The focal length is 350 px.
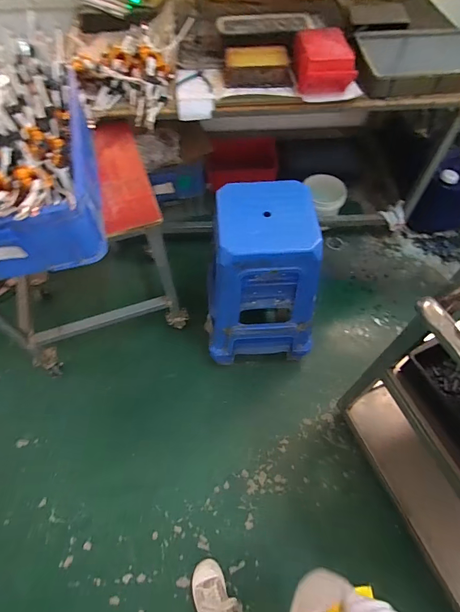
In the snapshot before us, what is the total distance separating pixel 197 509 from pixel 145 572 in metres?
0.24

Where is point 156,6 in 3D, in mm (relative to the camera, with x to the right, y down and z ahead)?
(-310, -1270, 1496)

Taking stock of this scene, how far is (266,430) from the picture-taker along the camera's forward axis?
1.42 m

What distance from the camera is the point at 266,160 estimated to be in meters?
2.11

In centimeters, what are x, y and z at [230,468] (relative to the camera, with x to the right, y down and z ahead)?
(0.1, 62.1, 134.3)

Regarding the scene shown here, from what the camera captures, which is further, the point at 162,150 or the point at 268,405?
the point at 162,150

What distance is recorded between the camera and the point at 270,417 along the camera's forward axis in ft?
4.71

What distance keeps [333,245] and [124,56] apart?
1269 millimetres

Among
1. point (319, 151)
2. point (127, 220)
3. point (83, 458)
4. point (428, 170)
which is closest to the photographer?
point (127, 220)

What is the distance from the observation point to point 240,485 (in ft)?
4.31

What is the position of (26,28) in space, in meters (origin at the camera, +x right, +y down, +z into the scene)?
(-0.574, -0.783, 0.994)

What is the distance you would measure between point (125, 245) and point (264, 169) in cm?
96.8

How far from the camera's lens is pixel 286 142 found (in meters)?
2.43

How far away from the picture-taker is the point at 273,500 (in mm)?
1252

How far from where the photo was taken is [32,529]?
1257 millimetres

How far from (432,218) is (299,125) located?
99.3 cm

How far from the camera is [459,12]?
1.82m

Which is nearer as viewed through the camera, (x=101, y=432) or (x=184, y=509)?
(x=184, y=509)

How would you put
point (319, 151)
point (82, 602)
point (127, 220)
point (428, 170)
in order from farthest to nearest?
1. point (319, 151)
2. point (428, 170)
3. point (82, 602)
4. point (127, 220)

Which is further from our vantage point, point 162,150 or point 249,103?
point 162,150

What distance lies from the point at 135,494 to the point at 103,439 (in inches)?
10.12

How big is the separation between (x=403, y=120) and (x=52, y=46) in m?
1.88

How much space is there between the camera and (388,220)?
1.81 meters
